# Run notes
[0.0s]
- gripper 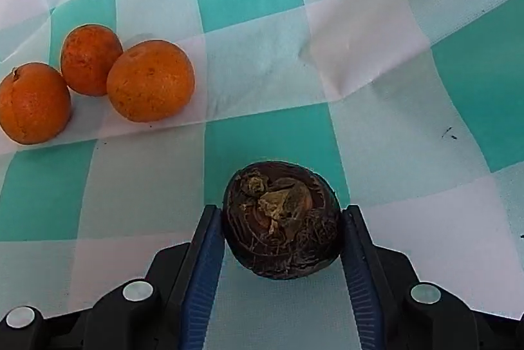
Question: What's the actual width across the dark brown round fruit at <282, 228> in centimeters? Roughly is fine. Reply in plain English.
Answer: For the dark brown round fruit at <282, 228>, the width is 3 cm.

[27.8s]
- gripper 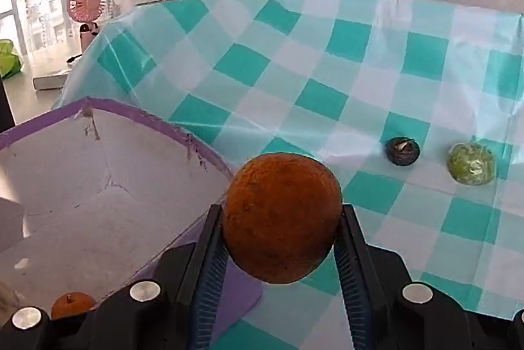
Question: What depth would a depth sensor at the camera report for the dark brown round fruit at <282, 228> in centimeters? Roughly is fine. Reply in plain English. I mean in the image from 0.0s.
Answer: The scene depth at the dark brown round fruit at <282, 228> is 11 cm.

